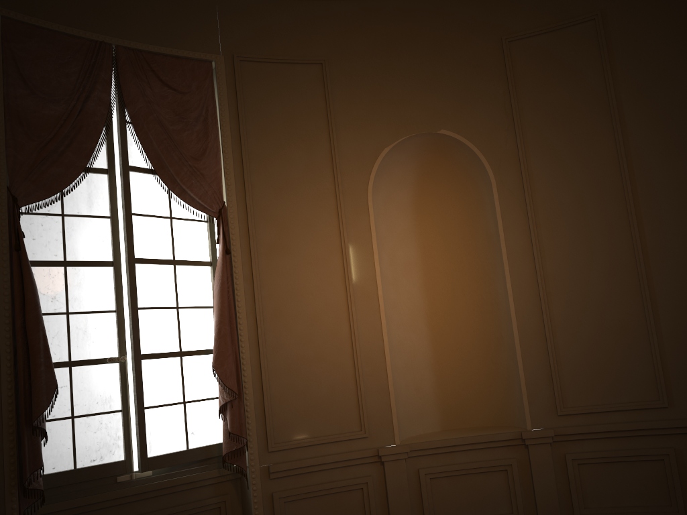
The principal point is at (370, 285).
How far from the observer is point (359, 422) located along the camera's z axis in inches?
164

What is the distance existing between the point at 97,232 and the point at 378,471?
246 centimetres

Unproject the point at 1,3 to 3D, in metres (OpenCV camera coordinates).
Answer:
(-2.17, -1.65, 3.48)

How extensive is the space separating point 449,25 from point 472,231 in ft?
5.22

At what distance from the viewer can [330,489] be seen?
13.2 ft

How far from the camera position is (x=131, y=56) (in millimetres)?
3974

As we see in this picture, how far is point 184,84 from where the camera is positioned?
13.5 feet

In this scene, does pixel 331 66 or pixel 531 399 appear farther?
pixel 331 66

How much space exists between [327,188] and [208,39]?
1.34 metres

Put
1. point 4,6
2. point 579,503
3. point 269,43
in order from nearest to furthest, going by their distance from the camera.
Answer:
point 4,6 < point 579,503 < point 269,43

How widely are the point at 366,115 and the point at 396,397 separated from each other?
212 cm

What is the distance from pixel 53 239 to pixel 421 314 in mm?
2647

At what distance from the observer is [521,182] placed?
4.36 m

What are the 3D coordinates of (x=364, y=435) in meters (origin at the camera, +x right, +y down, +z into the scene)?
(-0.04, 1.05, 4.13)

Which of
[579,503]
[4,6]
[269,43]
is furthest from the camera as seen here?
[269,43]

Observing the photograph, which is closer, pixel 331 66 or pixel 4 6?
pixel 4 6

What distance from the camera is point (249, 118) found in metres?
4.27

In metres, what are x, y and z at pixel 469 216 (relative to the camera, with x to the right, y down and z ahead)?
(0.79, -0.54, 4.72)

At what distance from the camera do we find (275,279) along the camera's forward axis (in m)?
4.15

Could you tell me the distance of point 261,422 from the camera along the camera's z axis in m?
3.97

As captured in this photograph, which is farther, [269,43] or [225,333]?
[269,43]

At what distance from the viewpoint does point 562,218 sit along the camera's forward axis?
4263mm

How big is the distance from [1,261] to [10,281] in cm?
12
